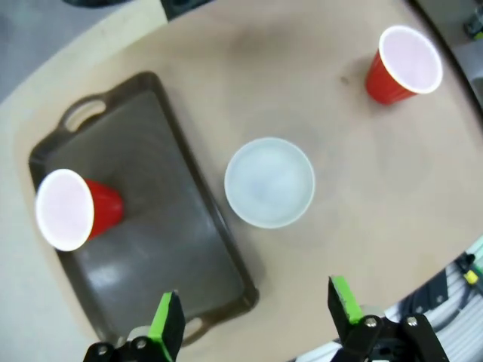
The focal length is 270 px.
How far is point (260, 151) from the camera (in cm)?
35.9
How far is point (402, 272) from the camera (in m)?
0.368
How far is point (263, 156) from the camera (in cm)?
36.9
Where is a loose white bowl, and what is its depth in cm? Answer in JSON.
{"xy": [269, 182], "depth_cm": 38.4}
